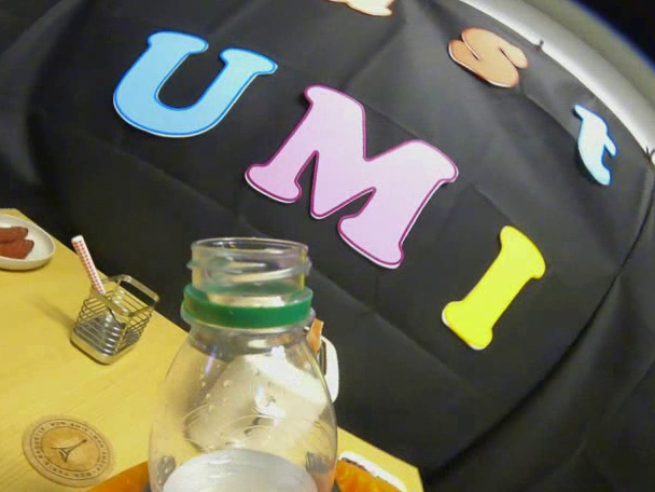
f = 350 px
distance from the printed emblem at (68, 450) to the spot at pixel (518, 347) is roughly 0.84 metres
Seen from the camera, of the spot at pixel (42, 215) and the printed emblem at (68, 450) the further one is the spot at pixel (42, 215).
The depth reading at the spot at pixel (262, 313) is 0.08 metres.
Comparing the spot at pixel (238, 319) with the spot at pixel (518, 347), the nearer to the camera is the spot at pixel (238, 319).
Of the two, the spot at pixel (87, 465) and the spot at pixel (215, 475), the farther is the spot at pixel (87, 465).
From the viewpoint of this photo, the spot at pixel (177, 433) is 0.08 metres away.
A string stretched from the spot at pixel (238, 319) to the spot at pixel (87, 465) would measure 0.28 metres.
